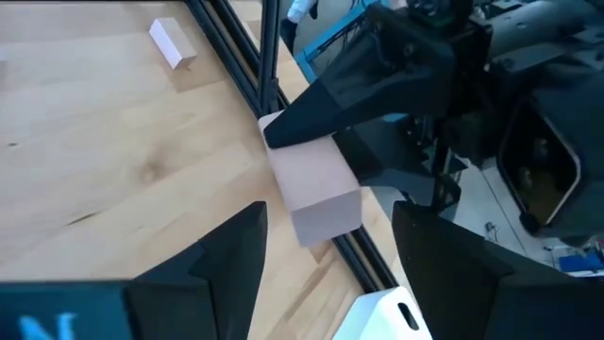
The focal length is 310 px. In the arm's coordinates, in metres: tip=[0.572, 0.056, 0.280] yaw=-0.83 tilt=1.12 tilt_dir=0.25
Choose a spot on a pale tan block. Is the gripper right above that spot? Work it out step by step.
Pale tan block: pixel (317, 183)
Where the gripper would land: (295, 232)
Error right in the picture ≈ 0.002 m
Error up in the picture ≈ 0.018 m
Picture right, in the arm's axes = (cos(yaw), sin(yaw)) = (cos(-0.83), sin(-0.83)) = (0.675, -0.738)
Picture up, in the arm's axes = (-sin(yaw), cos(yaw)) = (0.738, 0.675)
Move = error right · picture right + error up · picture up = 0.002 · (0.675, -0.738) + 0.018 · (0.738, 0.675) = (0.015, 0.011) m
Goal = tip + move = (0.572, 0.056) + (0.015, 0.011) = (0.587, 0.067) m
Distance to move = √(0.015² + 0.011²) = 0.019 m
Lined up (within 0.02 m)? 0.019 < 0.02, so yes
